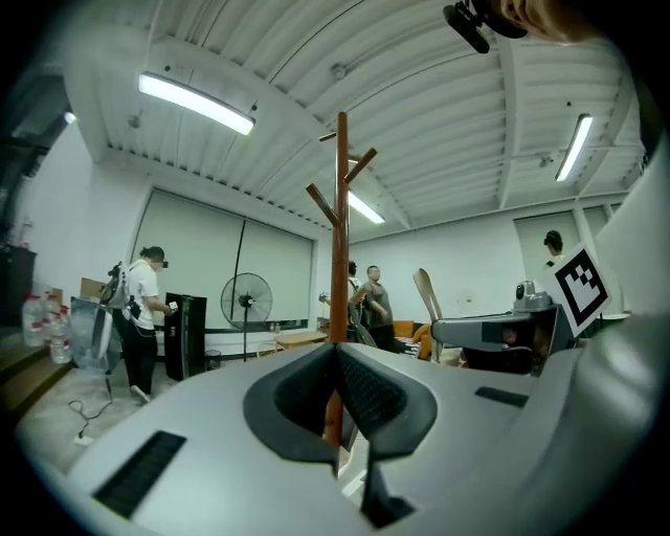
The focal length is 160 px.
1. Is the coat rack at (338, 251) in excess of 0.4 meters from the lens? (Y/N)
N
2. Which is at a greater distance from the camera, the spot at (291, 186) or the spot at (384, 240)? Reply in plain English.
Ranking the spot at (291, 186) and the spot at (384, 240) by depth, the farther comes out as the spot at (384, 240).
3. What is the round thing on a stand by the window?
It is a large pedestal fan.
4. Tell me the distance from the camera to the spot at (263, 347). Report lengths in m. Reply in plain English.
The camera sees the spot at (263, 347) at a depth of 2.96 meters.
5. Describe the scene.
A wide fisheye view shows a bright indoor room with a ribbed white ceiling, strip lights and covered windows. A wooden coat rack stands upright just beyond the gripper's dark jaws. Several people are standing around the room, with a large fan, water bottles and other equipment nearby.
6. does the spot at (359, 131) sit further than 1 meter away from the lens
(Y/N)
Y
